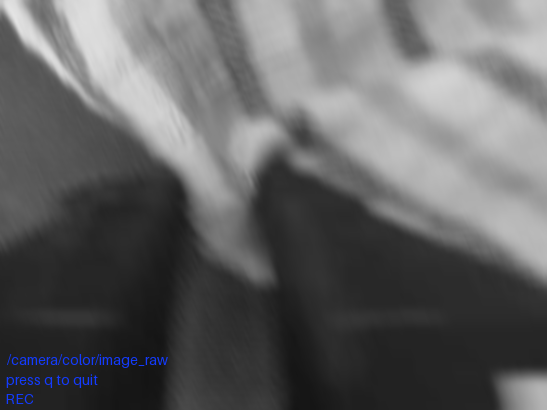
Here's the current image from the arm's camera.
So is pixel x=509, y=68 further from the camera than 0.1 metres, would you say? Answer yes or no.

yes

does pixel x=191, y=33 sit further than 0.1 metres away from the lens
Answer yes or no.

yes

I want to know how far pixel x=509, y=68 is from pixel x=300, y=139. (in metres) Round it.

0.04

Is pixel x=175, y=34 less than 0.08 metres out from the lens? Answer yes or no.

no

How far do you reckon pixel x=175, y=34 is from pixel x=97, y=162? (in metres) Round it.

0.02

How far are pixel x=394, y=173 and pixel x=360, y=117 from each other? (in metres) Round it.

0.01

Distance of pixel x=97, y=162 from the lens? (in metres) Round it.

0.16

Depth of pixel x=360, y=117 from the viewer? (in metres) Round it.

0.17

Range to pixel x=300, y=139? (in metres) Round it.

0.17

